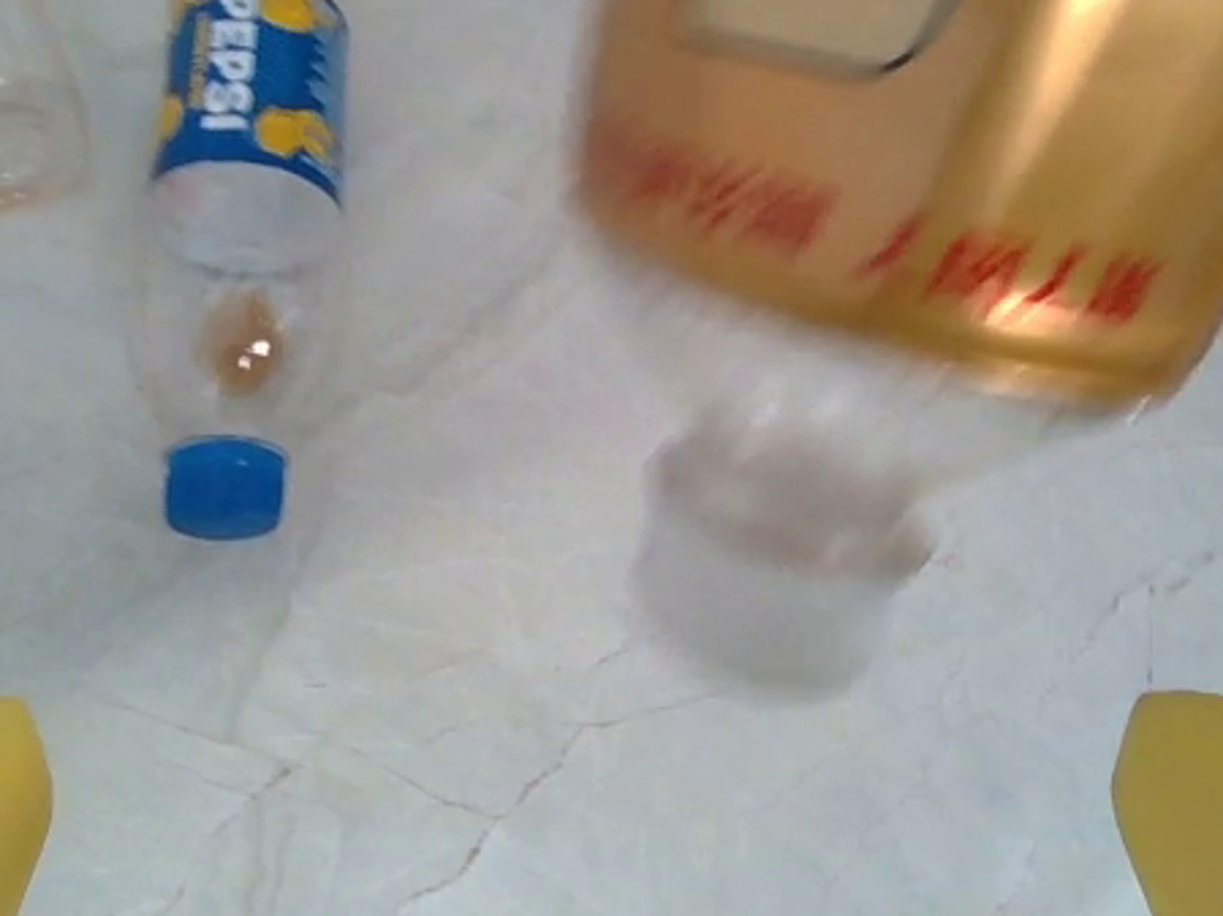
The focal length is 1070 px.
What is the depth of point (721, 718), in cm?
31.5
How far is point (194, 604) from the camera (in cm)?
29.2
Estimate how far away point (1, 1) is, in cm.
31.6
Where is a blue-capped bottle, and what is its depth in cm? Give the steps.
Location: (245, 226)
Opposite edges: (151, 188), (340, 210)
Apparent span = sqrt((340 - 151)^2 + (210 - 188)^2) = 190 px
Actual span: about 5.2 cm
Depth = focal length * actual span / apparent span = 1070 * 5.2 / 190 = 29.3 cm
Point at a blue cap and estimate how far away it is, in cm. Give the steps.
Location: (221, 482)
Opposite edges: (167, 489), (284, 489)
Apparent span = 284 - 167 = 117 px
Actual span: about 2.9 cm
Depth = focal length * actual span / apparent span = 1070 * 2.9 / 117 = 26.5 cm
